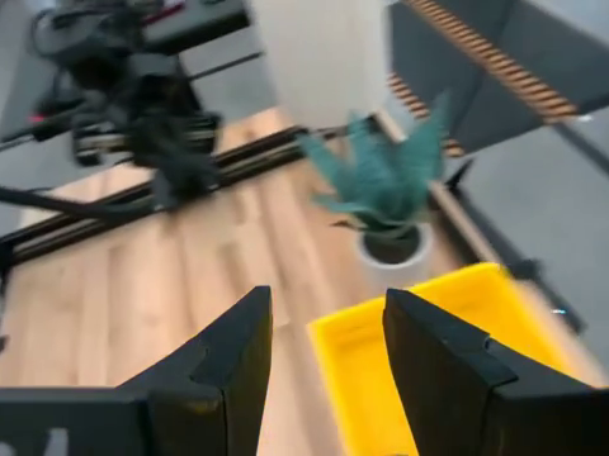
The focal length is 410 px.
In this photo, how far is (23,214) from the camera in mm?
838

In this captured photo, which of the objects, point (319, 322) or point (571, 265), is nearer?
point (319, 322)

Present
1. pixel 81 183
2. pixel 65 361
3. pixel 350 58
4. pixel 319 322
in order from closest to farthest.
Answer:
pixel 319 322, pixel 350 58, pixel 65 361, pixel 81 183

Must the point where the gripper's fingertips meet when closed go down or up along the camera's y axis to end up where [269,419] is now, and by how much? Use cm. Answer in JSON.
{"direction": "down", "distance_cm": 21.8}

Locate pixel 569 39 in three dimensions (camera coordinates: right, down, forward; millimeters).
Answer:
(1521, -1085, 2403)

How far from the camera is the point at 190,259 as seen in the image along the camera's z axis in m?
0.693

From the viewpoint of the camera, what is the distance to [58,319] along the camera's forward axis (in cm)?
67.0

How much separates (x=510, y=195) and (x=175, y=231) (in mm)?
1557

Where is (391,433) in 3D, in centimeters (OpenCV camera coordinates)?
(7.1, 16.8, 33.8)

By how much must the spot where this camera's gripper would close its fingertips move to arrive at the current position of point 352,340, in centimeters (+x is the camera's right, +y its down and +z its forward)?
(3.3, 7.8, 25.0)

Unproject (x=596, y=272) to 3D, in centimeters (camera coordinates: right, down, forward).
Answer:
(105.9, 16.3, 151.4)

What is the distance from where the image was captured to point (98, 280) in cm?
70.7

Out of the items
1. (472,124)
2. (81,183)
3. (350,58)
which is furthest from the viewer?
(472,124)

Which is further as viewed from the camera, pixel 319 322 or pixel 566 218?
pixel 566 218

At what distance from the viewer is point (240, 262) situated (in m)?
0.665

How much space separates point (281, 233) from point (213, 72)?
2.689m

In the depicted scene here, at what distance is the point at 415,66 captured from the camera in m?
2.545

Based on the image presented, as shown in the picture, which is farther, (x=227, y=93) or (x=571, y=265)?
(x=227, y=93)

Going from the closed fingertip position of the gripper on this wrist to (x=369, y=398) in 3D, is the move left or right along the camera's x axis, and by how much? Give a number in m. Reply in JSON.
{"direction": "right", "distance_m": 0.048}

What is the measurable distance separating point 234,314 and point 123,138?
443 millimetres

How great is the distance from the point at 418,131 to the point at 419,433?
1.354ft

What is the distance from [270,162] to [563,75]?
2144 mm

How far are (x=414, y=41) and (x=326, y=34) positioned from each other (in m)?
2.586

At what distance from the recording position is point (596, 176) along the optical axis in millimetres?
1776

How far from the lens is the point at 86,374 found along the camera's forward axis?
1.953 feet

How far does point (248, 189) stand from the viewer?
2.523 feet

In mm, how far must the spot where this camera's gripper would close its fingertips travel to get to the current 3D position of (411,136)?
388
